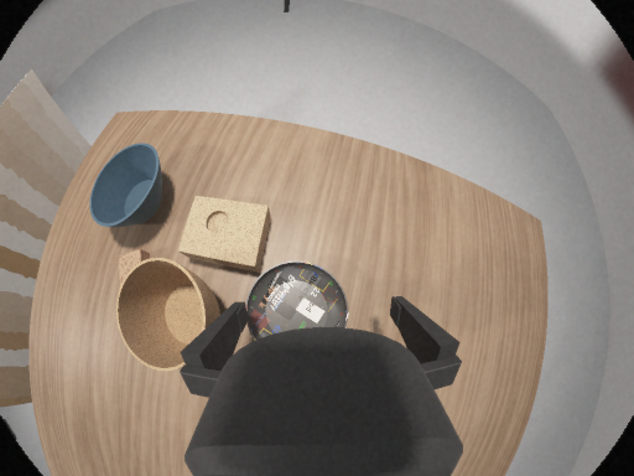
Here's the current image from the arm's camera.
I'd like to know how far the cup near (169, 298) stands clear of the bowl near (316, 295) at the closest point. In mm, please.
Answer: 22
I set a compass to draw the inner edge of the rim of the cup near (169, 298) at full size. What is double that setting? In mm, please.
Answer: 78
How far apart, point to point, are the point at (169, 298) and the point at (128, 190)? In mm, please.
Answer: 155
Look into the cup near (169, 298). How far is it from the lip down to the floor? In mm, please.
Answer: 62
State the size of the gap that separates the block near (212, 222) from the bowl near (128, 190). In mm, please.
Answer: 45
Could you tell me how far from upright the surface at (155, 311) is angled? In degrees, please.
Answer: 15
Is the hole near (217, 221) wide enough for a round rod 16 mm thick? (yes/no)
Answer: yes
